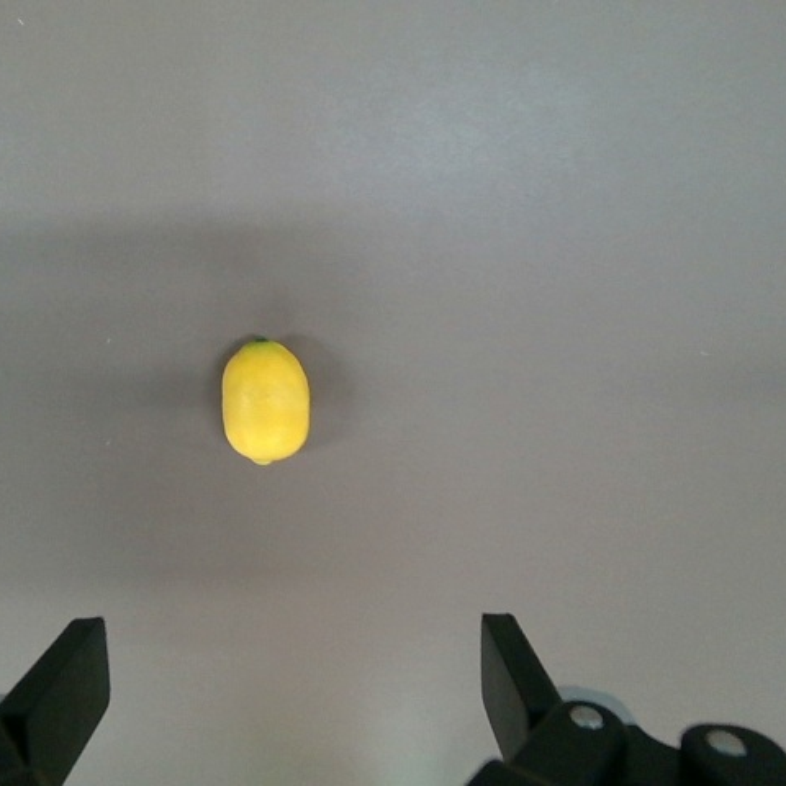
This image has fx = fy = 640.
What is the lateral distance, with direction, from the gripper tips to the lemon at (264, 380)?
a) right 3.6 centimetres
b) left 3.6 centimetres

b

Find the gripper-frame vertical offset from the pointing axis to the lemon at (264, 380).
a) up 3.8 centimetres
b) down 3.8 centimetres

a

